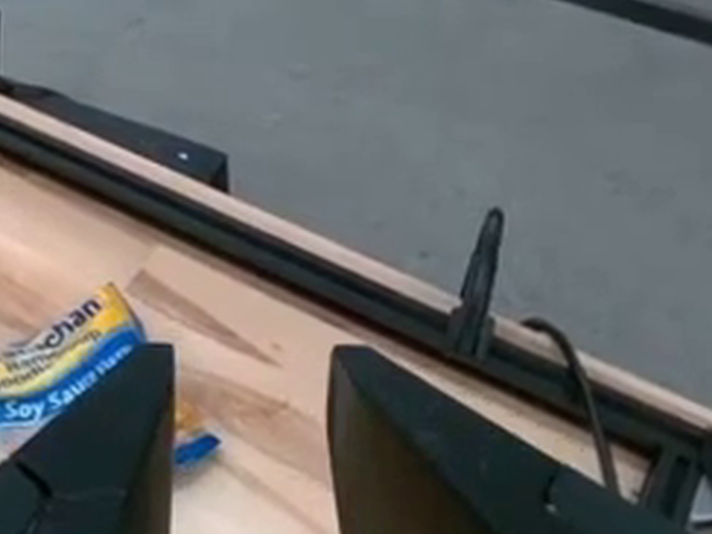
Estimate how far point (x=477, y=199) lies from point (x=150, y=275) in the physical scene. Answer in a sentence.
Answer: That's roughly 125.3 centimetres.
Which sits in front relative to the camera, point (x=520, y=302) or point (x=150, y=275)? Tell me briefly.
Answer: point (x=150, y=275)
Let me know how far beyond point (x=357, y=281) point (x=477, y=199) sits along the viewing direction. Answer in a sentence.
Answer: It's 120.0 centimetres deeper.
Using depth, how far is point (x=357, y=281) from point (x=208, y=409)? Answer in a sentence.
Answer: It comes to 11.8 centimetres.
Is point (x=121, y=459) or is point (x=272, y=439) the farther one from the camera? Answer in a sentence.
Answer: I'd go with point (x=272, y=439).
Tell me the distance from the viewpoint to point (x=208, y=409). Answer in a sentence.
Answer: Its depth is about 52.6 centimetres.
How far apart are point (x=272, y=439) and point (x=520, y=302) in real space, point to point? Tell me briefly.
Answer: Around 117.2 centimetres, point to point.
